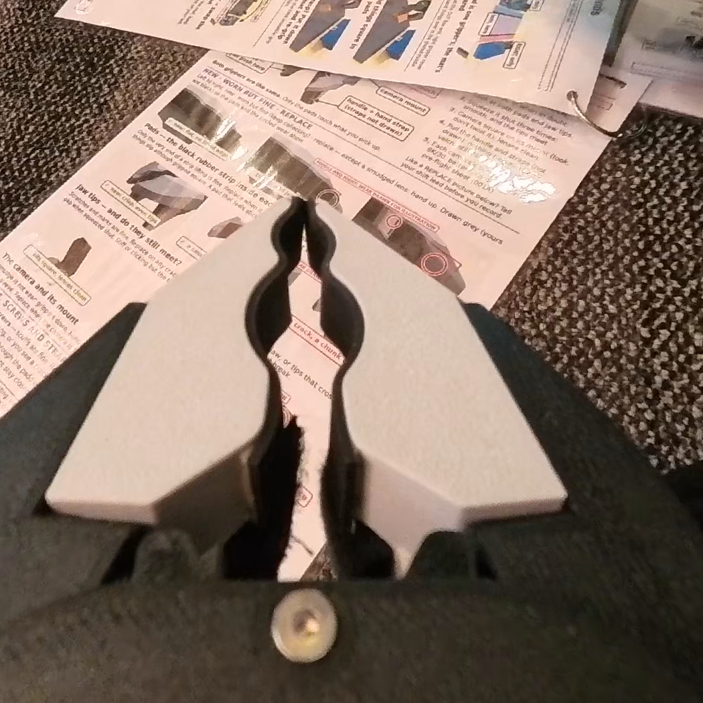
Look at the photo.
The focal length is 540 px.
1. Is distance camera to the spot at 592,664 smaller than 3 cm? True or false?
false
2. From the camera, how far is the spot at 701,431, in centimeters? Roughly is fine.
About 28 cm.
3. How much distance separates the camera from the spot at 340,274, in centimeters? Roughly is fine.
10 cm or so.
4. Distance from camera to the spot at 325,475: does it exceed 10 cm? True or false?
true
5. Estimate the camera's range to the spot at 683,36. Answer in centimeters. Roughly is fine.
Its depth is about 34 cm.
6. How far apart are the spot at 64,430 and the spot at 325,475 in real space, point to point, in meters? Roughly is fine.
They're about 0.21 m apart.
